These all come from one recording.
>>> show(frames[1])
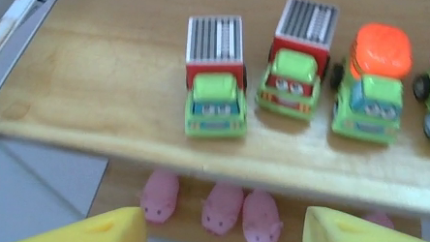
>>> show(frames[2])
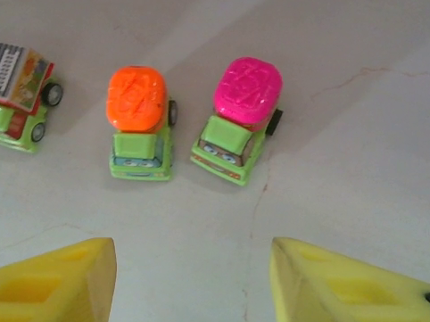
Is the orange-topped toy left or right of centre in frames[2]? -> left
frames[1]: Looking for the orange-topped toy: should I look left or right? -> right
